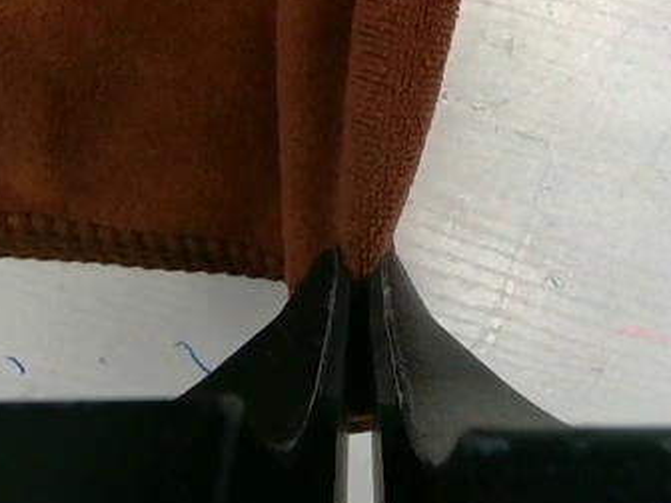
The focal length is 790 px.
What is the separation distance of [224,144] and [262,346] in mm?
78

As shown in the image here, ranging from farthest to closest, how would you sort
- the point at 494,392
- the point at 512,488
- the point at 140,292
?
the point at 140,292 > the point at 494,392 > the point at 512,488

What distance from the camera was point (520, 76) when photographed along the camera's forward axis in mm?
175

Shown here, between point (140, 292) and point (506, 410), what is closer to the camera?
point (506, 410)

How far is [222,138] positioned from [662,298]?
114 mm

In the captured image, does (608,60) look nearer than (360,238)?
No

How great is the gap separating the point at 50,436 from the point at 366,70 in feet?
0.34

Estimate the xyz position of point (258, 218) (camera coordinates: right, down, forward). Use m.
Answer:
(-0.017, -0.007, 0.172)

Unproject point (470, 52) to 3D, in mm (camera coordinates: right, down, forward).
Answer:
(30, -45, 173)

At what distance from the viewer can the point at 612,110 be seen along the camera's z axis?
0.18 m

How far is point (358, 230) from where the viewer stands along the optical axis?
13.6 cm

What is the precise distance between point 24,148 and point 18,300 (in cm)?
3.8

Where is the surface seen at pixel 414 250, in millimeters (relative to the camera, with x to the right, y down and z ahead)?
(19, -1, 186)

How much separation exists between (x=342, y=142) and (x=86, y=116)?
0.06m

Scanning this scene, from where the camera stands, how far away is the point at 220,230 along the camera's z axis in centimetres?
17.4

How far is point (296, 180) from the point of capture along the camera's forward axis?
153mm

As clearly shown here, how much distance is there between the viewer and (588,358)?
197 mm

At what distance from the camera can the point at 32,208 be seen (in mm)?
172

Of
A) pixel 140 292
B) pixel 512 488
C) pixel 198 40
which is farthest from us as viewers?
pixel 140 292

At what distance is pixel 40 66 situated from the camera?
16.3cm

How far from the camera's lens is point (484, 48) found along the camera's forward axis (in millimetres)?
173
